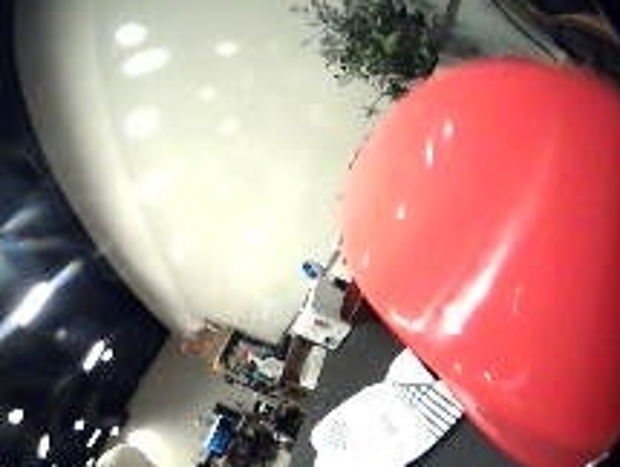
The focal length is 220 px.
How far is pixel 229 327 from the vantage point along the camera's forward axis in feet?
7.93

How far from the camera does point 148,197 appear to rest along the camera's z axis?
1.13 m

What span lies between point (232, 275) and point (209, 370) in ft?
17.44

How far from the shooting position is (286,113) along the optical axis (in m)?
0.63

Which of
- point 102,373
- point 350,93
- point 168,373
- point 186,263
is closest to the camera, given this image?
point 350,93

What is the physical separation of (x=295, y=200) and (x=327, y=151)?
244 millimetres

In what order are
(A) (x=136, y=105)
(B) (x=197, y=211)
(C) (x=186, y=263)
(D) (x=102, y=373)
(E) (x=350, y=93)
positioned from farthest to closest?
(D) (x=102, y=373), (C) (x=186, y=263), (B) (x=197, y=211), (A) (x=136, y=105), (E) (x=350, y=93)

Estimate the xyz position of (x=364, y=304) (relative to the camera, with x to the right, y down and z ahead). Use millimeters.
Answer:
(147, 183, 557)

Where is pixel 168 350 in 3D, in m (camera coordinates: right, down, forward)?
(-4.009, 3.451, 5.015)

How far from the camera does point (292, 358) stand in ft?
4.75

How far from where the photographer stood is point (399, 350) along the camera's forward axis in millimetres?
430

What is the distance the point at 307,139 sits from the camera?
0.67 m

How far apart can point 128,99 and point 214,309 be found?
2.09 meters

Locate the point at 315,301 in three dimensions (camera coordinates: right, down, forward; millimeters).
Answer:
(26, 256, 810)

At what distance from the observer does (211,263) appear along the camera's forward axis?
142.9cm

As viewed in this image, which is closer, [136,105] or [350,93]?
[350,93]

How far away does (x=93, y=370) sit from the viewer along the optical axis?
2660 mm

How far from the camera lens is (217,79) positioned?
57.7cm

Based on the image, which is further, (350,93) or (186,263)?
(186,263)

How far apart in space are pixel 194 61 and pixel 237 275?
1.24m

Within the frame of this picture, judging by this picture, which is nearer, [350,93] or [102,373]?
[350,93]

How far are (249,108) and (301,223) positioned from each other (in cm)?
49.6

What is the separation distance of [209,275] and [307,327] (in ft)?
3.67
